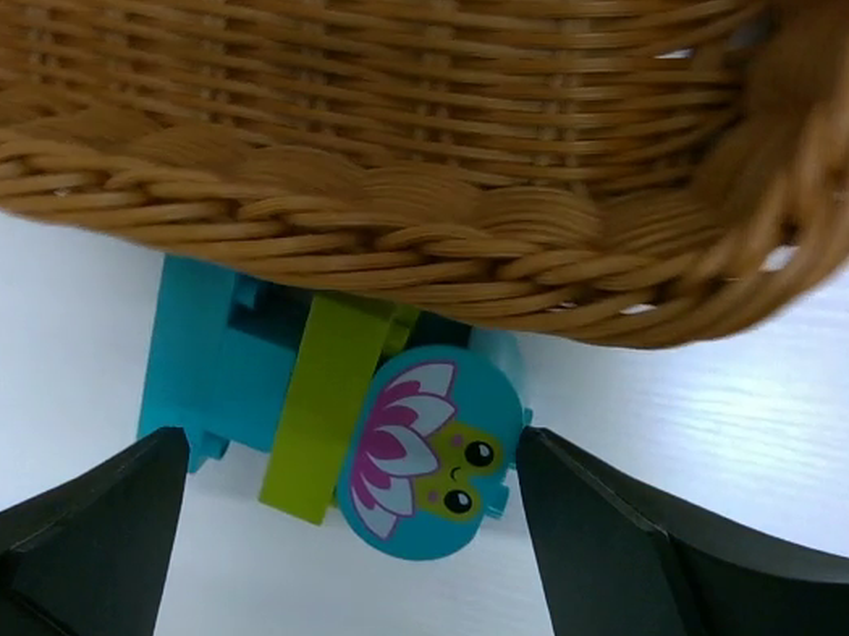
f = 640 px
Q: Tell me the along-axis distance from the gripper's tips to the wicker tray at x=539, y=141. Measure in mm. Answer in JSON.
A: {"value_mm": 51}
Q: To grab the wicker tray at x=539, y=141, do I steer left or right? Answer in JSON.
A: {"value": "right"}
